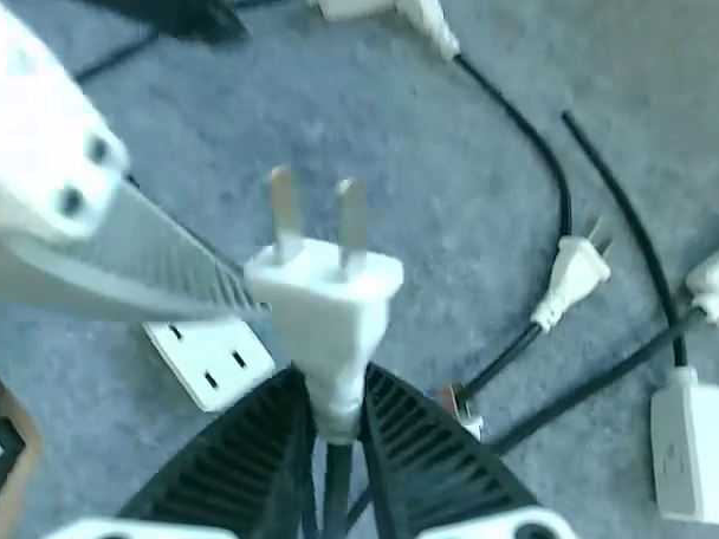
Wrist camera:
Check whether the distance from the camera to the spot at (192, 297) is below 0.05 metres.
a: No
b: Yes
a: No
I want to know how far the white two-prong plug at (325, 291) is from the camera.
a: 0.094 metres
b: 0.053 metres
a: 0.094 metres
Of the spot at (432, 45) and the spot at (127, 402), is the latter farther from the camera?
a: No
b: Yes
a: No
what depth is the spot at (558, 497) at
a: 0.436 metres
b: 0.206 metres
b: 0.206 metres
